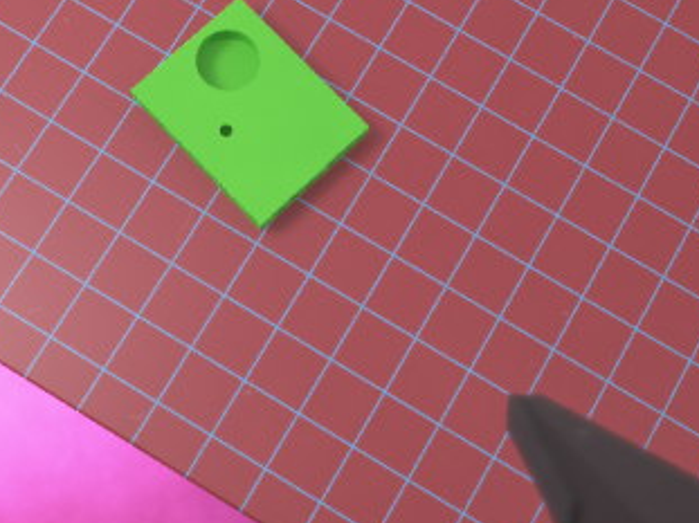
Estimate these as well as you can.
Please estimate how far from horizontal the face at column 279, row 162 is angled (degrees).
about 0°
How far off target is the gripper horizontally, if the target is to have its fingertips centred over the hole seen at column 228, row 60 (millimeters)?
about 180 mm
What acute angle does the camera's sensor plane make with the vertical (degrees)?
about 77°
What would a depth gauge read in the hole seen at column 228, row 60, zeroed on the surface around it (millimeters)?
about 10 mm
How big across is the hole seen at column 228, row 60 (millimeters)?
about 33 mm
